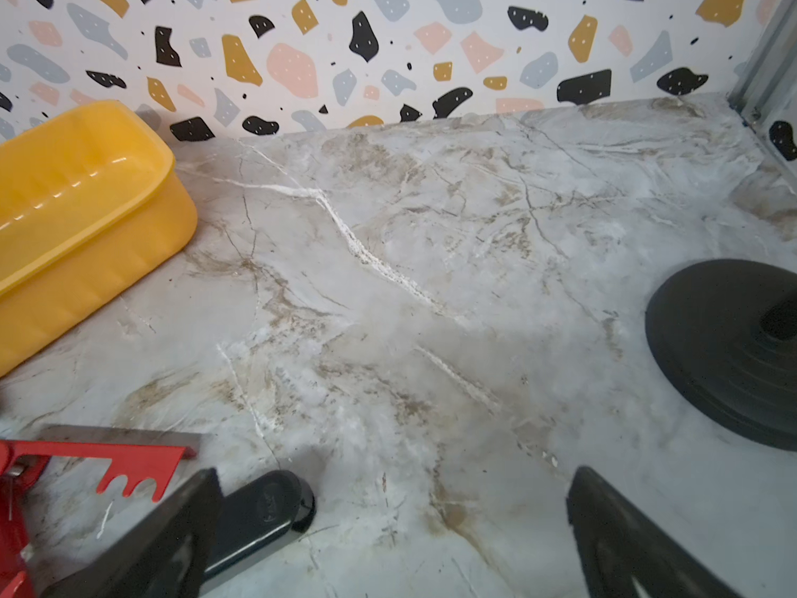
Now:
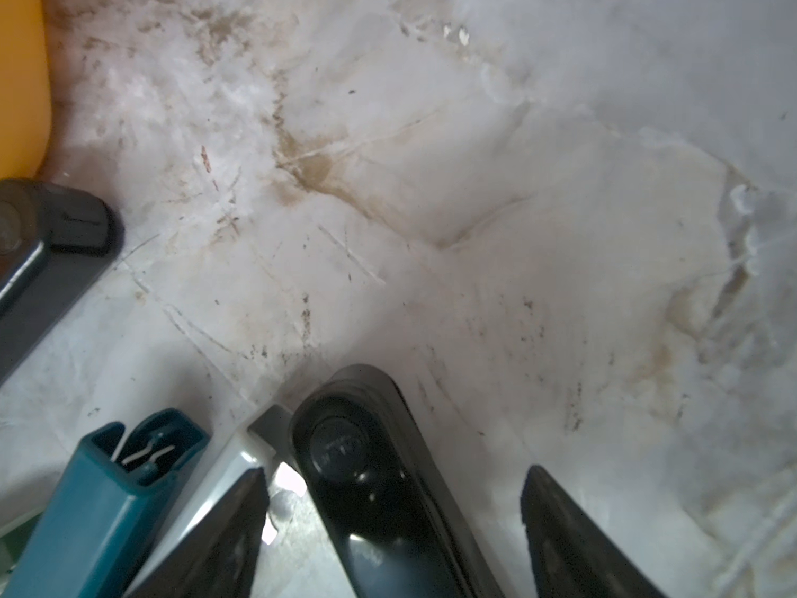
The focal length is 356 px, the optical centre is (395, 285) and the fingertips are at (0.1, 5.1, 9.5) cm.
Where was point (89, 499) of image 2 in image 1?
out of view
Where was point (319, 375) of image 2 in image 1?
out of view
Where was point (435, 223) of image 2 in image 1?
[534, 586]
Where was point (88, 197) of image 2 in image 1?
[306, 485]
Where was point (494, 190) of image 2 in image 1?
[575, 576]
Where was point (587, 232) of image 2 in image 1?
out of view
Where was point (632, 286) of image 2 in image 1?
out of view
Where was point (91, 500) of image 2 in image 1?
out of view
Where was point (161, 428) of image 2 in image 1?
out of view
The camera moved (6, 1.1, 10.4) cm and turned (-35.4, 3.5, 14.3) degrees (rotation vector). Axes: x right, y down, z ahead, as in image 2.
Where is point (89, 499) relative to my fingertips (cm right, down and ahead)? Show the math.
Match in image 1: out of view, so can't triangulate
Estimated depth ≈ 10.6 cm
Right of the camera ≈ -9.1 cm
Down from the camera ≈ 6.0 cm
From the fingertips = (right, down, depth) - fingertips = (-9.1, 6.0, 10.6) - (0.1, 5.1, 9.5) = (-9.2, 0.9, 1.1) cm
Between the fingers? no
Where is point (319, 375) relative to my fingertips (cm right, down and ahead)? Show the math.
Match in image 1: out of view, so can't triangulate
Estimated depth ≈ 12.6 cm
Right of the camera ≈ -2.7 cm
Down from the camera ≈ 3.0 cm
From the fingertips = (right, down, depth) - fingertips = (-2.7, 3.0, 12.6) - (0.1, 5.1, 9.5) = (-2.8, -2.1, 3.1) cm
Between the fingers? no
